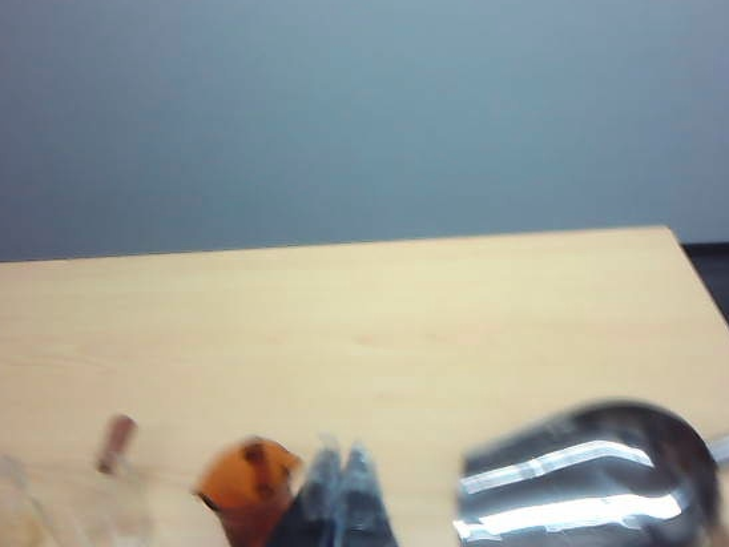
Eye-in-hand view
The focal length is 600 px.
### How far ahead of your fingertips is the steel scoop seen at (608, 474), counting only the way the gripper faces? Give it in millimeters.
202

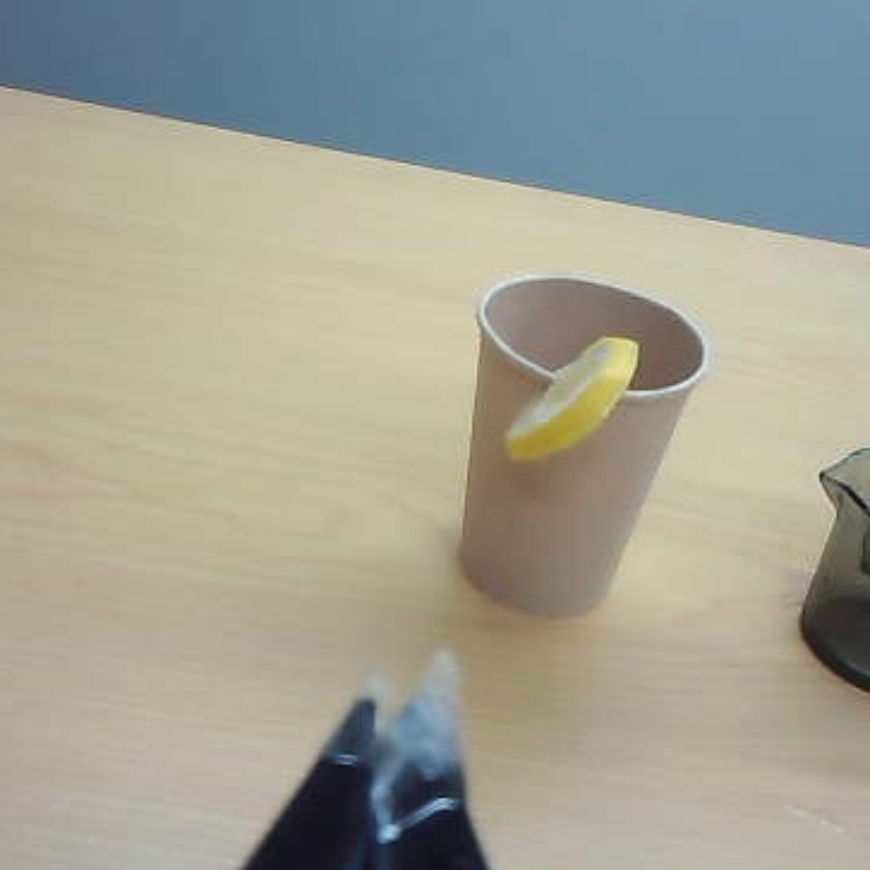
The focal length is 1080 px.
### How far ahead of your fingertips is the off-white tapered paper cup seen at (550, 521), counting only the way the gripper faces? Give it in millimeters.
199

